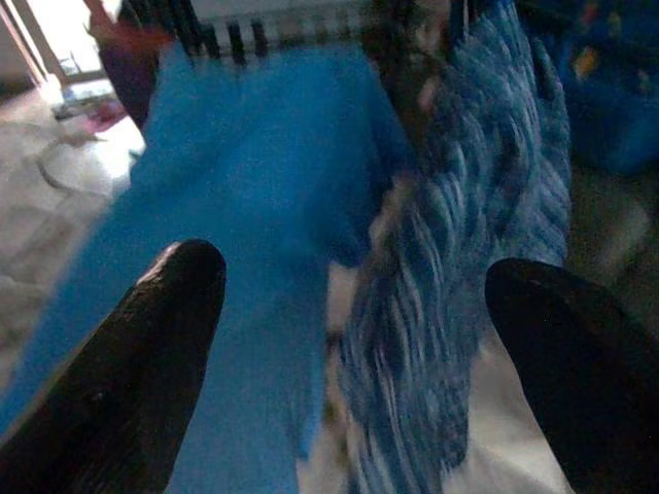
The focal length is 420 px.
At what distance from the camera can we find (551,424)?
7.5 centimetres

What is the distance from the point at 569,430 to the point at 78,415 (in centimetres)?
7.6

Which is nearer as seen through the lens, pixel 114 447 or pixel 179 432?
pixel 114 447

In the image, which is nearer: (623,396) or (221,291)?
(623,396)

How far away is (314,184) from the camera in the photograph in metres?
0.28

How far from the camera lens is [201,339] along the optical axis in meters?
0.09

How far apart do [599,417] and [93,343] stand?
0.257 feet

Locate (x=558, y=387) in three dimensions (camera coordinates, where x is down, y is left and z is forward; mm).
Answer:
(25, -40, 74)

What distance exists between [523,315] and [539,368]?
11 mm

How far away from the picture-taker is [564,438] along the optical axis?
0.234 feet

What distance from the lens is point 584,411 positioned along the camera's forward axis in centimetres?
6.7

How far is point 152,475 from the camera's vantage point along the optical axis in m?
0.07

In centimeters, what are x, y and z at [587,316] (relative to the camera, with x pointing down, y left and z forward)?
(1.2, -4.3, 6.9)

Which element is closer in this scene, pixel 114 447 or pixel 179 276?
pixel 114 447

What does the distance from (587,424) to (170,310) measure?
71mm

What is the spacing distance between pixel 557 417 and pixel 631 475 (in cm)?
1.4

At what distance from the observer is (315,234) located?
0.888 feet

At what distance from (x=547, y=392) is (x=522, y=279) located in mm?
22

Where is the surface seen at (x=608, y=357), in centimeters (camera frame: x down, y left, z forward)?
(1.7, -4.2, 6.3)

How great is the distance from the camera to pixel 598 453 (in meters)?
0.06

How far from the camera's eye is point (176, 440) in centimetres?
7.5
